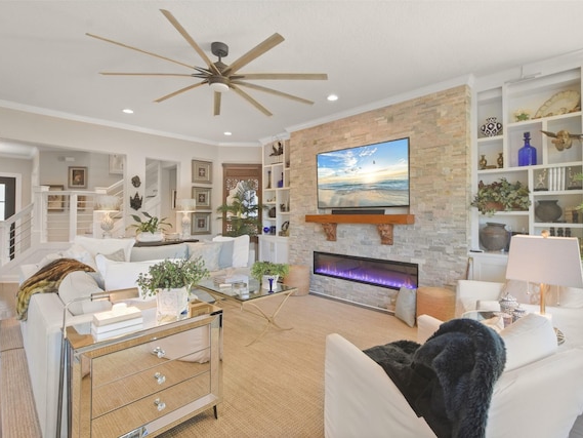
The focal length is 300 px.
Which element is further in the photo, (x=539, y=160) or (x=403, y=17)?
(x=539, y=160)

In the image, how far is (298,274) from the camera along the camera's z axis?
4.82m

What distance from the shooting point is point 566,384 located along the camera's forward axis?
1123 mm

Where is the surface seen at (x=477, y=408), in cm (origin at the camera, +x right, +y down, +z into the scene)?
(58, 59, 89)

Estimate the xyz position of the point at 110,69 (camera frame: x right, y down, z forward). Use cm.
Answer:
(-200, -166, 338)

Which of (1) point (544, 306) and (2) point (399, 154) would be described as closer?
(1) point (544, 306)

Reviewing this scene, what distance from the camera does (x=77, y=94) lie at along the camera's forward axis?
4133mm

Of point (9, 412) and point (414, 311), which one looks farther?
point (414, 311)

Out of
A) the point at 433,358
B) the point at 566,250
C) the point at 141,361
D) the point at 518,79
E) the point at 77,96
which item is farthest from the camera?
the point at 77,96

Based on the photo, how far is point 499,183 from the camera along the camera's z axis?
3.36 m

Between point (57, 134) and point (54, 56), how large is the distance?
2238 mm

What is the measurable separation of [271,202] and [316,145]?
1.67 meters

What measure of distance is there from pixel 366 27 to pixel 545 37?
167 cm

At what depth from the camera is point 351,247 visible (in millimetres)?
4548

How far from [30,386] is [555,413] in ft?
10.9

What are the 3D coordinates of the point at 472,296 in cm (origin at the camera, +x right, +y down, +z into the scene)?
(163, 70, 257)

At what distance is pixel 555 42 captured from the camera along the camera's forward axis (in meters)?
2.66

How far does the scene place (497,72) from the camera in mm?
3252

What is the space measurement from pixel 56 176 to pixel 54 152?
586 millimetres

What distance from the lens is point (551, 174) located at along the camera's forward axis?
3.06 metres

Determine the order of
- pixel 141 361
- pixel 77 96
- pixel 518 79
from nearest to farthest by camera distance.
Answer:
pixel 141 361 → pixel 518 79 → pixel 77 96

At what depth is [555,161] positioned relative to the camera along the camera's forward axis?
3139mm

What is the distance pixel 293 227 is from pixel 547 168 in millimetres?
3686
